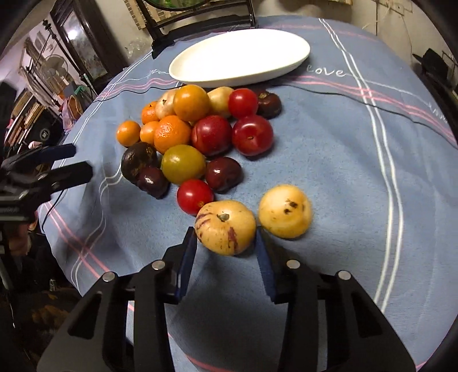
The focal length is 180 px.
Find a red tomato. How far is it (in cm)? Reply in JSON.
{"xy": [194, 194], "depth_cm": 13.6}
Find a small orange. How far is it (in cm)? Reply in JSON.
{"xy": [172, 132], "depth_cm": 16.2}
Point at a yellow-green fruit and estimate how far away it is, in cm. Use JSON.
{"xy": [285, 212], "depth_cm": 10.3}
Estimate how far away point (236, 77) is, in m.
0.18
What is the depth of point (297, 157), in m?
0.15
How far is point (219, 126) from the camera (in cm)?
15.2
